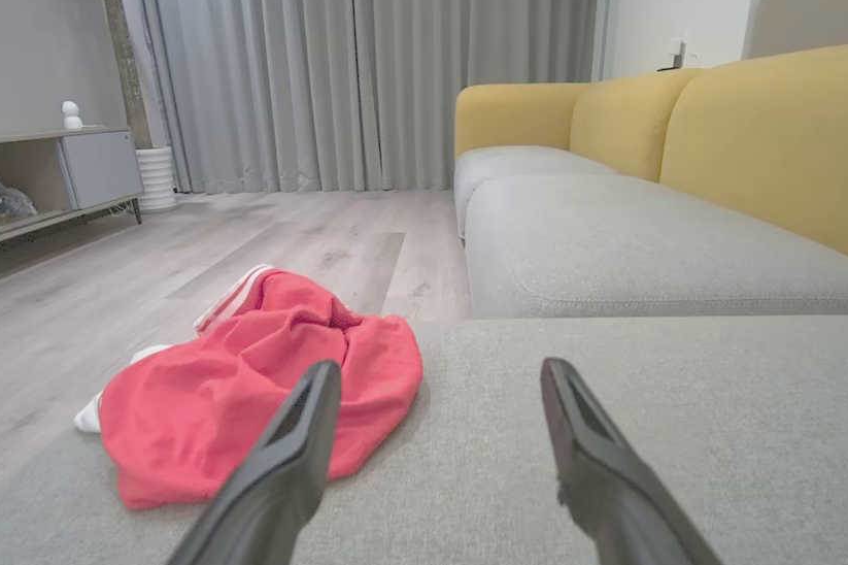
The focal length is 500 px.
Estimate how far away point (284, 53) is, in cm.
337.7
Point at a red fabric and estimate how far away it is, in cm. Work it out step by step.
Position in the image: (190, 402)
Edge pixels: (100, 409), (418, 354)
Apparent size = sqrt((418 - 100)^2 + (409 - 354)^2) = 323 px
Physical size: about 19.7 cm
Depth = focal length * physical size / apparent size = 500 * 19.7 / 323 = 30.5 cm
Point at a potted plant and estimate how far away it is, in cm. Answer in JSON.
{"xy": [154, 163], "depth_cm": 290.9}
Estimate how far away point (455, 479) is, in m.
0.264
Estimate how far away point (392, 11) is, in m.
3.277
